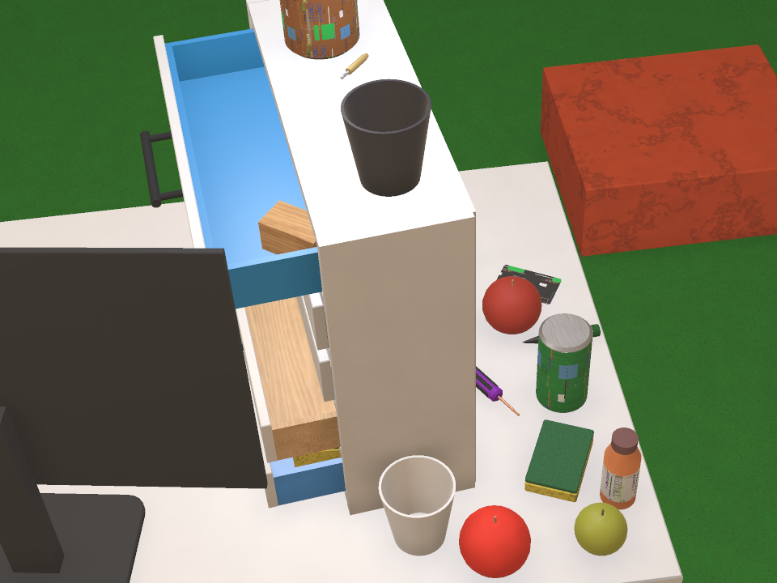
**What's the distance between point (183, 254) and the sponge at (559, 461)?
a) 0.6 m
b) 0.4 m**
a

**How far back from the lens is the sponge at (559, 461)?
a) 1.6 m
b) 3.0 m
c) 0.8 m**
a

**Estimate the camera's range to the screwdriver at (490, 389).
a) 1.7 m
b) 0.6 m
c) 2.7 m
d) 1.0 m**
a

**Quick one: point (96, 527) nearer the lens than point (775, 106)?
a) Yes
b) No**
a

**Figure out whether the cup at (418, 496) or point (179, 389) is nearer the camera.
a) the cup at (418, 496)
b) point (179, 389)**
b

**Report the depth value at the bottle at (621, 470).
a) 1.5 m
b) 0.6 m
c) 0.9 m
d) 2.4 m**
a

